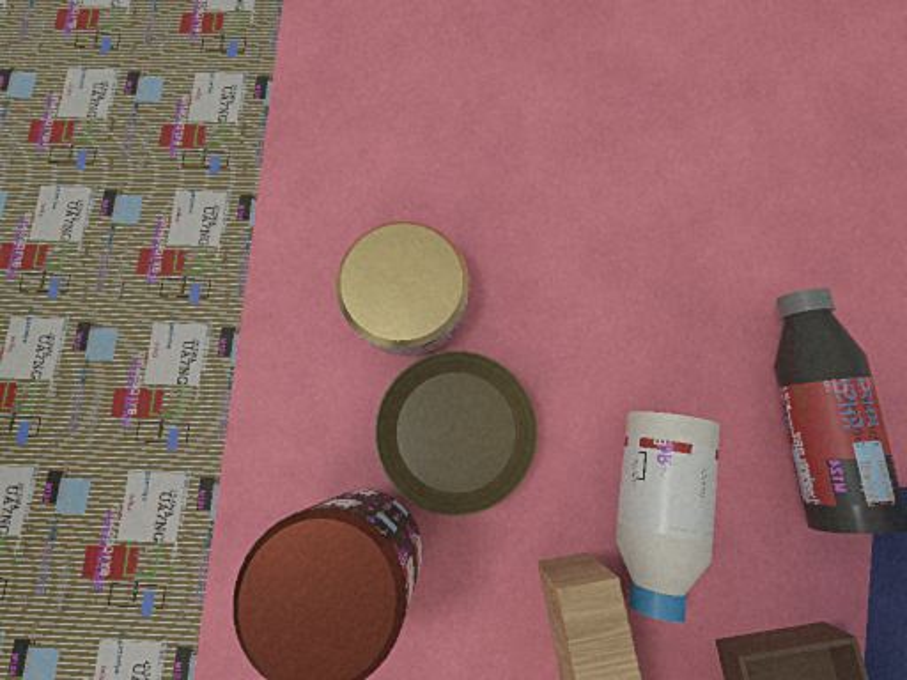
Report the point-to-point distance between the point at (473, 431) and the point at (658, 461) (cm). ~11.2 centimetres
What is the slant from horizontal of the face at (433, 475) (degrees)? ~1 deg
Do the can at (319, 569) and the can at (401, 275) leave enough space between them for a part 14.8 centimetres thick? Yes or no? no
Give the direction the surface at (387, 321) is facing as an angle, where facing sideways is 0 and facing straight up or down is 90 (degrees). ~90 deg
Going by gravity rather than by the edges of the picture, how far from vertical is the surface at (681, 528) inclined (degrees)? ~88 deg
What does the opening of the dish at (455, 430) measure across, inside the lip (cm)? ~10.0 centimetres
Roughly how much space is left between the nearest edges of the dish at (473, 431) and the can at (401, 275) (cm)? ~0.5 centimetres
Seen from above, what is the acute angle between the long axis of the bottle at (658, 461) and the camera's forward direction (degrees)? ~11 deg
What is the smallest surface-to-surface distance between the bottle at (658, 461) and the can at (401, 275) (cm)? ~12.0 centimetres
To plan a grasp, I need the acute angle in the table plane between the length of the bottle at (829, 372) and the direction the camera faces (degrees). ~3 deg
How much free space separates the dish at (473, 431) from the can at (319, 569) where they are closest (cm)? ~0.5 centimetres
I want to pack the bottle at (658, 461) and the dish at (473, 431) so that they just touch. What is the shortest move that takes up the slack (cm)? ~5.2 centimetres
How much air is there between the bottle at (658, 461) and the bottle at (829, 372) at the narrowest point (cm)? ~4.8 centimetres
